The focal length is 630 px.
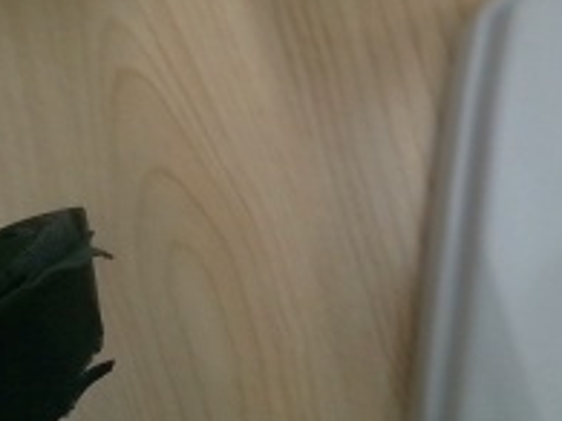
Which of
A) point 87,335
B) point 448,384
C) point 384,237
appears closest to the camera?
point 87,335

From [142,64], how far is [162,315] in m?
0.070

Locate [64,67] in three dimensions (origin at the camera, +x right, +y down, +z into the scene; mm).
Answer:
(-59, -40, 180)

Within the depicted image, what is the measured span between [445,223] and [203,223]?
6.6 cm

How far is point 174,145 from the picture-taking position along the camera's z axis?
0.582ft

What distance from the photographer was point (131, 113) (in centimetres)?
17.9

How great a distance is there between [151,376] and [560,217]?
0.112 meters

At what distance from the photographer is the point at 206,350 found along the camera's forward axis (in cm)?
17.0

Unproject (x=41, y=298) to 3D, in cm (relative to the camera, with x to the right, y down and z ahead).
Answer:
(-2.8, 1.0, 7.8)

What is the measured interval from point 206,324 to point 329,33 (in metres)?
0.090

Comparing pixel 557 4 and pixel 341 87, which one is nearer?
pixel 557 4

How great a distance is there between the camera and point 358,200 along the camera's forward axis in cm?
17.6

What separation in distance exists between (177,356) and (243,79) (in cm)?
7.8

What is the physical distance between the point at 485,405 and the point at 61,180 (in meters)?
0.124

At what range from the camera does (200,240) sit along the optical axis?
0.571 ft

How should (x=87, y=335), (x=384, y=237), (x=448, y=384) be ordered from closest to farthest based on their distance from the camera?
(x=87, y=335)
(x=448, y=384)
(x=384, y=237)

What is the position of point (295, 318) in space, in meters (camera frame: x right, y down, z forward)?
(0.004, 0.029, 0.171)

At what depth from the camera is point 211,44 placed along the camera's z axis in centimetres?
18.1

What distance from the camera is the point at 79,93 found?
179mm

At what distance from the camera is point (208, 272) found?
0.568 feet

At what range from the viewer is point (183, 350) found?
17.0 centimetres

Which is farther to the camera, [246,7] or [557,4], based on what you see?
[246,7]

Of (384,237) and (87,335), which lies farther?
(384,237)
